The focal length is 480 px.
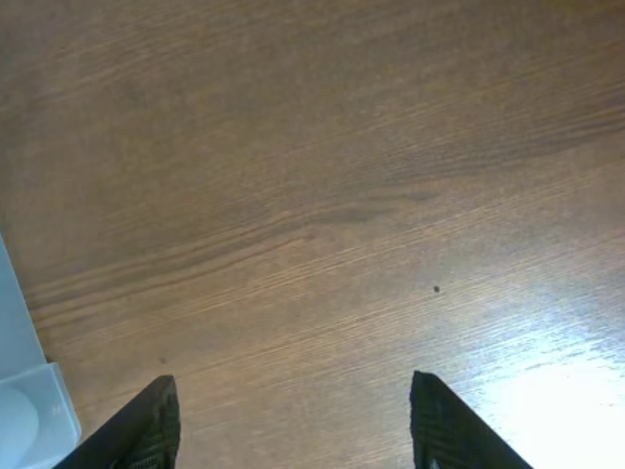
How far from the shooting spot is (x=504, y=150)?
38.3cm

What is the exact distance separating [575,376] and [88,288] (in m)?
0.387

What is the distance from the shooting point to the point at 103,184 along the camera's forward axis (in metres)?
0.374

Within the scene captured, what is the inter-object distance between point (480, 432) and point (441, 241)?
1.052 ft

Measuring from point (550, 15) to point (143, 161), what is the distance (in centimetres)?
34.1

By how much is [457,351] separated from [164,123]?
0.958 feet

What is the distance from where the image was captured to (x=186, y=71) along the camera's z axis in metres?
0.376

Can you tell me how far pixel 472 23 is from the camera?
1.256 feet

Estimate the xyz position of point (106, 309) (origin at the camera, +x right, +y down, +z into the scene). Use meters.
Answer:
(-0.164, 0.060, 0.375)

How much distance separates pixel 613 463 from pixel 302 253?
0.290 meters

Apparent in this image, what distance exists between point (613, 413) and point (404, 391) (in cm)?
16.2

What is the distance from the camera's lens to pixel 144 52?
375 millimetres

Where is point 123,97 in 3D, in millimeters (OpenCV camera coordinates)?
(-151, -110, 375)

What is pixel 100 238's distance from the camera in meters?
0.374

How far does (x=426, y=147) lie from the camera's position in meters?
0.382

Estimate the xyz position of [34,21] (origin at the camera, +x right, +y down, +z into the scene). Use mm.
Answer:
(-226, -173, 373)

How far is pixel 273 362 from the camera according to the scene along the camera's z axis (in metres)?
0.379

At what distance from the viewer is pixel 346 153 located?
380 mm
